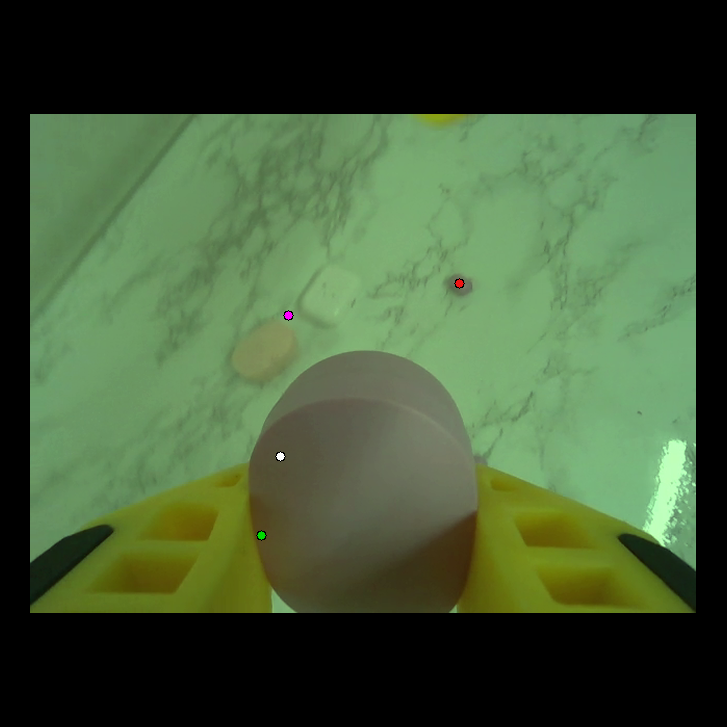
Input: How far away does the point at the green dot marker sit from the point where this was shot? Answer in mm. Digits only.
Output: 70
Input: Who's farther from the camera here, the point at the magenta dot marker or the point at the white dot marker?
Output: point at the magenta dot marker
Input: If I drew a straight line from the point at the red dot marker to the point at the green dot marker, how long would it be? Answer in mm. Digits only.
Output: 327
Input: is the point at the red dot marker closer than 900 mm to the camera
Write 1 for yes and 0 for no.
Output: 1
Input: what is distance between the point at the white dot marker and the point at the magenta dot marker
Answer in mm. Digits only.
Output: 333
